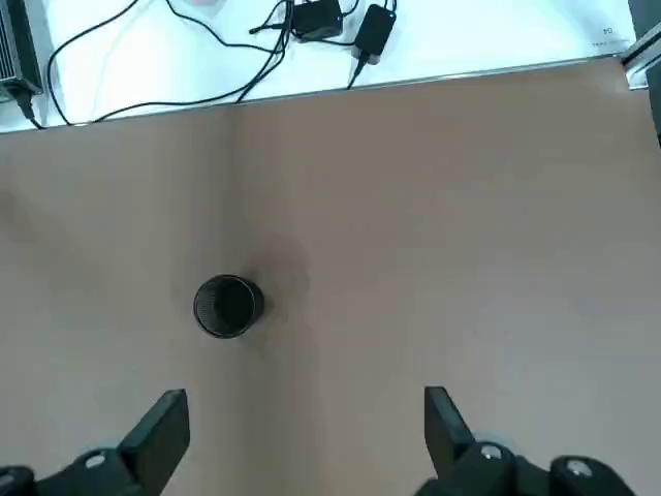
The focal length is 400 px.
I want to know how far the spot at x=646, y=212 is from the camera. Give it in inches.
Roughly 26.8 inches
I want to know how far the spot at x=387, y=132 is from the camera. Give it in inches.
Roughly 27.2 inches
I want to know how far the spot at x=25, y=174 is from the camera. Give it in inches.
Roughly 26.8 inches
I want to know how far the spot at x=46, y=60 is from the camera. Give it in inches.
Roughly 27.7 inches
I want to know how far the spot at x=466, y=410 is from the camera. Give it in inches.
Roughly 25.4 inches
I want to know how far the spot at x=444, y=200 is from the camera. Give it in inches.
Roughly 26.8 inches
